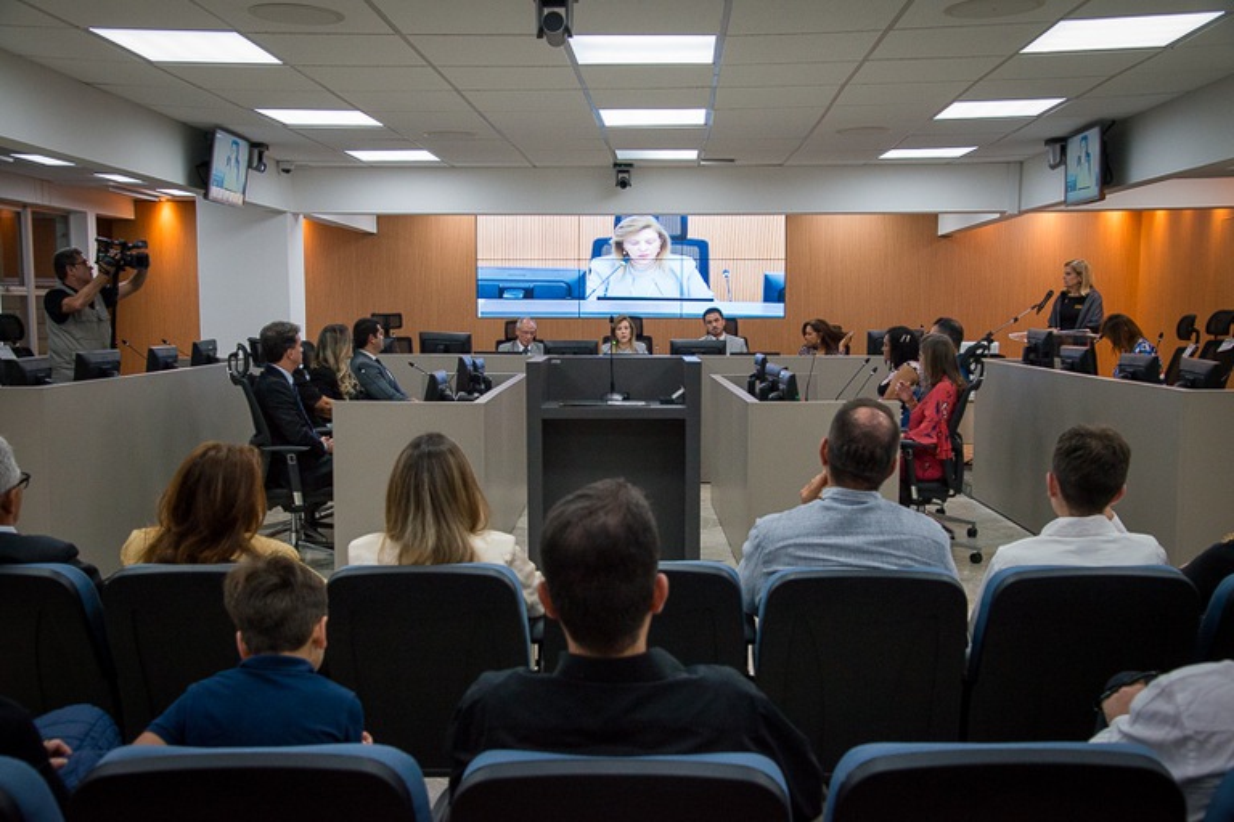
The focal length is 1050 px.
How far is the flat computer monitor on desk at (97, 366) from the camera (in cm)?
523.0
